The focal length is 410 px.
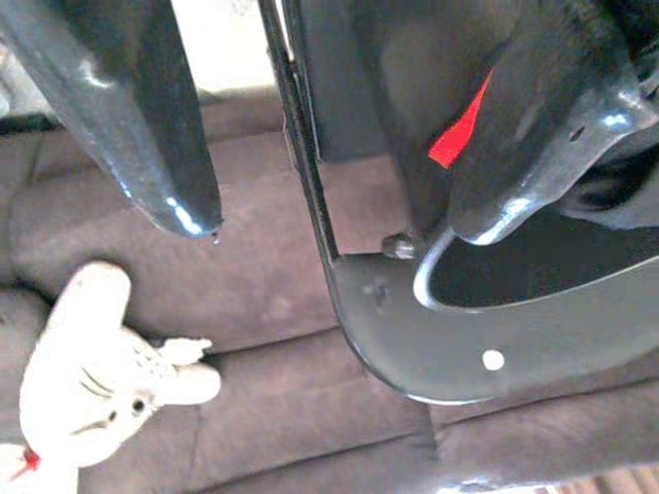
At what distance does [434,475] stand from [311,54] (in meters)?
1.03

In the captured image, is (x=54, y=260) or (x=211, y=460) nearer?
(x=54, y=260)

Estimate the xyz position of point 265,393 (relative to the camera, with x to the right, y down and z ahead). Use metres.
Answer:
(-0.153, 0.335, 0.965)

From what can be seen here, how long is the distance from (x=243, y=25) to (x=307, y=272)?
0.51 m

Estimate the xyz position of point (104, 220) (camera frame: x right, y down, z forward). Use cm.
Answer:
(-34.8, -4.9, 62.7)

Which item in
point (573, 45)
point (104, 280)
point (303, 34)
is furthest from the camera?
point (104, 280)

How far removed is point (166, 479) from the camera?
3.060 feet

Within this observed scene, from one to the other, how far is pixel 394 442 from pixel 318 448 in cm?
19.6

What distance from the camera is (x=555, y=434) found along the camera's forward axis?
1.03 m

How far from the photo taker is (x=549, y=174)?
70 mm

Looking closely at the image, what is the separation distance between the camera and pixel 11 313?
1.885 feet

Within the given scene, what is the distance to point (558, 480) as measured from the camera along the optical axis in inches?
40.34

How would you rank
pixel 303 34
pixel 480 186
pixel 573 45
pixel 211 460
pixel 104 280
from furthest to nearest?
pixel 211 460 > pixel 104 280 > pixel 303 34 > pixel 480 186 > pixel 573 45

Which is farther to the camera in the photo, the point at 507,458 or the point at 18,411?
the point at 507,458

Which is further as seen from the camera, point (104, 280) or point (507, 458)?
point (507, 458)

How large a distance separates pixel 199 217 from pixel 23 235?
69.9cm

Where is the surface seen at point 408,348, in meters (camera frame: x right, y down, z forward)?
(0.086, 0.104, 0.442)

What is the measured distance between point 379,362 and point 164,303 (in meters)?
0.43

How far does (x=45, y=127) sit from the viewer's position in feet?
2.79

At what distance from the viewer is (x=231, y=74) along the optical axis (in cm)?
88.8

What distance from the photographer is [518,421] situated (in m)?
1.04

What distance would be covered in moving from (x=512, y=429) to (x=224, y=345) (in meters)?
0.76

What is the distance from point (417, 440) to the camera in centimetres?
103.8
